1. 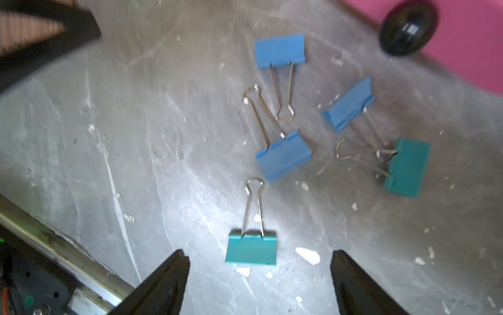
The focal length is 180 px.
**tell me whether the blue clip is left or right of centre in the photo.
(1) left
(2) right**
2

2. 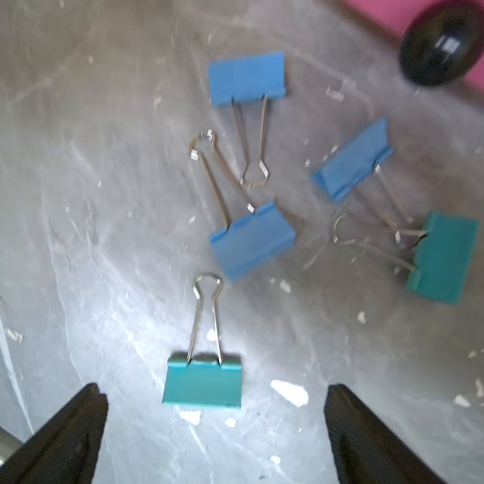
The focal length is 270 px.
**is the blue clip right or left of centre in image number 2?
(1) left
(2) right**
2

